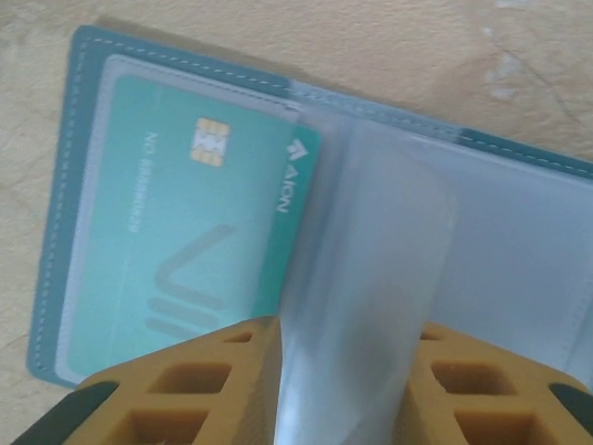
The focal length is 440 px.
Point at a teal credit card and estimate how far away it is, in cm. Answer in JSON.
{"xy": [193, 201], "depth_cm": 11.2}
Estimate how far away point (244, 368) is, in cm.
6.9
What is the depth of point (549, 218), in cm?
10.8
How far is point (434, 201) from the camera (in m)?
0.11
